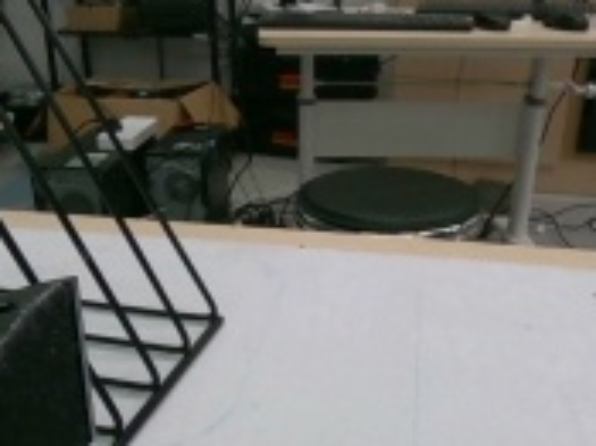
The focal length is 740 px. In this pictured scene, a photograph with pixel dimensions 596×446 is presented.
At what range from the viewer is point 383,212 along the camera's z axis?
3.829ft

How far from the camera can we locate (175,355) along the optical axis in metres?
0.32

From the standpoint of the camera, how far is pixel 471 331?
13.60 inches

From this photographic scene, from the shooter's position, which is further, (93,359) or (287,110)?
(287,110)

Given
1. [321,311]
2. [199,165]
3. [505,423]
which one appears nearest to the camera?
[505,423]

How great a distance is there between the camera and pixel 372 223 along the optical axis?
114.7cm

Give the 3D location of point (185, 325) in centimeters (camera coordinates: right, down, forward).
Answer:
(-5.3, 4.9, 35.2)

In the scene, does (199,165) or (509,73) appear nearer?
(199,165)

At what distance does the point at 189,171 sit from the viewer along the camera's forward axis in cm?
180.3

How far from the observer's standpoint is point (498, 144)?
199.7cm

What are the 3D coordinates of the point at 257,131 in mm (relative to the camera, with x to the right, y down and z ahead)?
(-163, -363, 3025)

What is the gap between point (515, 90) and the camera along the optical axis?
8.129 ft

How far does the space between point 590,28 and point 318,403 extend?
1.53 m

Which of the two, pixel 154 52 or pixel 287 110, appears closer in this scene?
pixel 287 110

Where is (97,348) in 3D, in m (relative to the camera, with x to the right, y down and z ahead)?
(-0.090, 0.057, 0.330)

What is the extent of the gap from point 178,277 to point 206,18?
9.203 feet

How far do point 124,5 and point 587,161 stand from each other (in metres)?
1.91

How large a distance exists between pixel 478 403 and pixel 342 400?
0.06 meters

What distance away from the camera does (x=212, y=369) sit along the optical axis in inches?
12.37

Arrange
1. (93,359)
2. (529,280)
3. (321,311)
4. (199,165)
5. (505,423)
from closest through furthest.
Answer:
(505,423)
(93,359)
(321,311)
(529,280)
(199,165)

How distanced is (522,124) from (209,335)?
1719 mm

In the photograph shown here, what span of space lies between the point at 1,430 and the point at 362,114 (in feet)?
6.18

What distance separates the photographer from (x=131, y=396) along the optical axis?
293 mm
